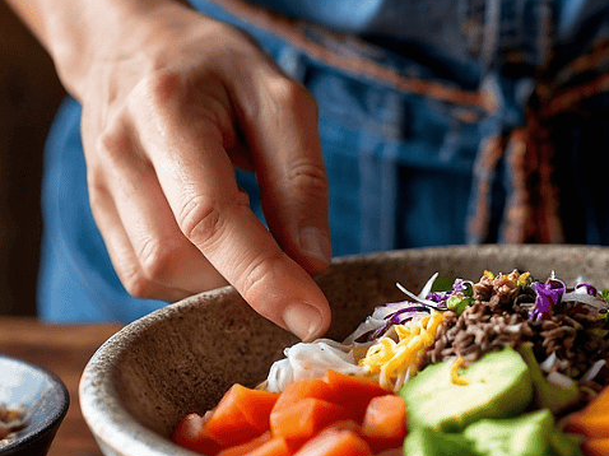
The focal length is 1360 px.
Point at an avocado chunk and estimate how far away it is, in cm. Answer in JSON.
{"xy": [468, 391], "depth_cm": 51.6}
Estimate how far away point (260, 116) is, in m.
0.659
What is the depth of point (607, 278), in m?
0.676
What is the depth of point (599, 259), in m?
0.677
